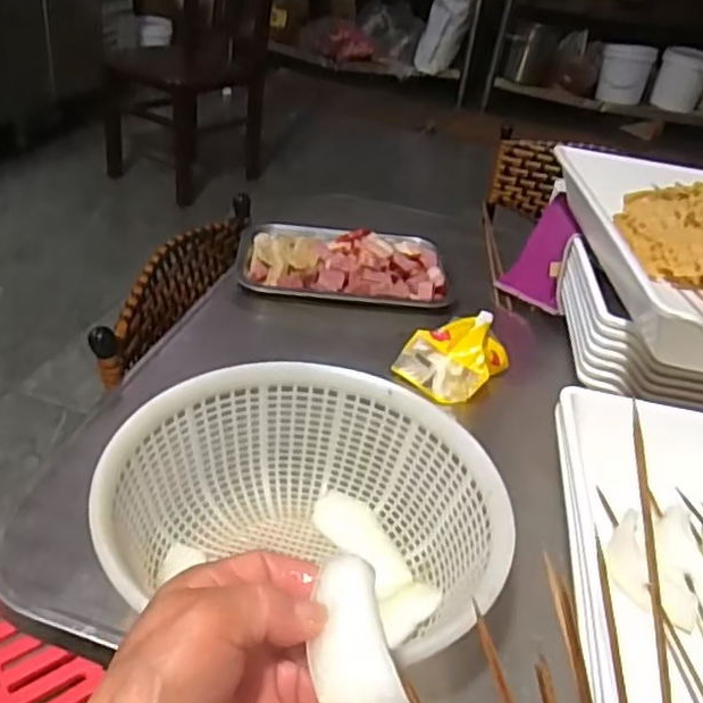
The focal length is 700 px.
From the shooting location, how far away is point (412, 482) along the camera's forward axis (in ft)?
1.667

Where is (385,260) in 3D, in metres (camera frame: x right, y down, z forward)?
(0.039, -0.105, 0.816)

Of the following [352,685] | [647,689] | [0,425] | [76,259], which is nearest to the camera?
[352,685]

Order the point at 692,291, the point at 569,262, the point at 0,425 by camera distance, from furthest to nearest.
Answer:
the point at 0,425, the point at 569,262, the point at 692,291

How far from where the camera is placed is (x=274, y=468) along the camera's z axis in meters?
0.533

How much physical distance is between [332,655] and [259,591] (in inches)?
1.45

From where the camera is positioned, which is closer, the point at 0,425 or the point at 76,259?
the point at 0,425

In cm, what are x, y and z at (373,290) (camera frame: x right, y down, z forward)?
(2.4, -6.8, 78.8)

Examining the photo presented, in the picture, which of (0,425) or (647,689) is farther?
(0,425)

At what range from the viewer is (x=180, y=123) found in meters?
2.118

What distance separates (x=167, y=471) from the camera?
1.558 feet

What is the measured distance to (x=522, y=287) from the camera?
0.827 m

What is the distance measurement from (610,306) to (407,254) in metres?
0.300

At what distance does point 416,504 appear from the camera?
1.661 ft

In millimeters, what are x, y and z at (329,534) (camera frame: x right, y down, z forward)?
(-16, 133, 505)

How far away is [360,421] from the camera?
20.59 inches

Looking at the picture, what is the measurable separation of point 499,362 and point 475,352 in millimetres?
50

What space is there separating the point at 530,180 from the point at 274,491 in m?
0.988

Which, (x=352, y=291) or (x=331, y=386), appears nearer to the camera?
(x=331, y=386)

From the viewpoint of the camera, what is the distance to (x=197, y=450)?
1.629 ft

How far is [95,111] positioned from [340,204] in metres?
1.829

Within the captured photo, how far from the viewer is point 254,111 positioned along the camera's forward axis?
2.339 m

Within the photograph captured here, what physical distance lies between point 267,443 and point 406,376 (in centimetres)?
18.7
